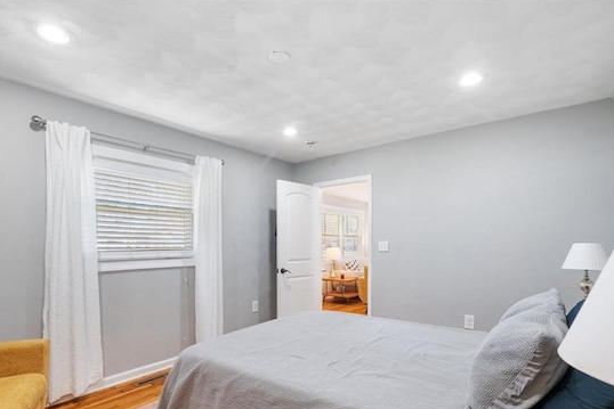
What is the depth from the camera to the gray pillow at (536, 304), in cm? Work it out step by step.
Edge pixels: (500, 318), (565, 315)
Physical size parallel to the image plane ~ 32.5 cm
Size in the image = sqrt((565 - 500)**2 + (318 - 315)**2) = 65 px
Focal length ~ 330 px
Depth = focal length * physical size / size in the image = 330 * 32.5 / 65 = 165.0 cm
